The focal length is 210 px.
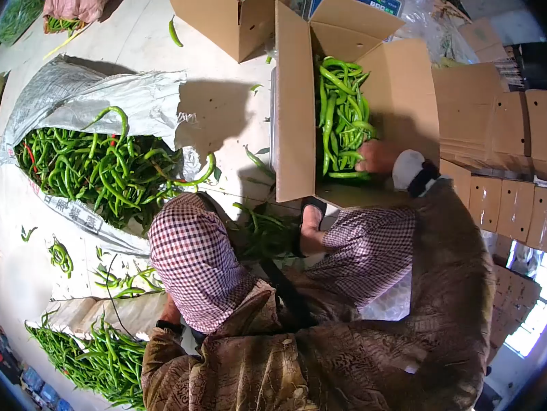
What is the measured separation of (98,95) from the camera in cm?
31.8

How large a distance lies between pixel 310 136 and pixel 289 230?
421 millimetres

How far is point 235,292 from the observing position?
347 millimetres

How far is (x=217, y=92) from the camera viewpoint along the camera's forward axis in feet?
1.926

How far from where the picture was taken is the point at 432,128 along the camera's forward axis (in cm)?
30.4

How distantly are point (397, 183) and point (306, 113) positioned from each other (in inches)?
7.68

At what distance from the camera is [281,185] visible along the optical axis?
0.295 meters

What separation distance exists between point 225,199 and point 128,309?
559 millimetres

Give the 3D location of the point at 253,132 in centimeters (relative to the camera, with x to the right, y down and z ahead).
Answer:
(-6.3, -22.5, 62.5)

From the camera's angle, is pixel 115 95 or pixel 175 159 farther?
pixel 175 159

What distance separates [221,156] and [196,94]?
0.233 m

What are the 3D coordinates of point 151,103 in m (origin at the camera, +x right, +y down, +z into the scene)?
(-0.259, -0.214, 0.354)

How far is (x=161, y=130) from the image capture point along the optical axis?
364mm

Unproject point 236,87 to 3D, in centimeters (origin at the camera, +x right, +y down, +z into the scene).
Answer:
(-11.5, -37.1, 58.6)

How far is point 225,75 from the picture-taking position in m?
0.581

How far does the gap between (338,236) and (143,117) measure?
520mm

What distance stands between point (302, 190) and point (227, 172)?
368mm

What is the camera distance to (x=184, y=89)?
59.0 centimetres

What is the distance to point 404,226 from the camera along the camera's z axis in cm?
31.1
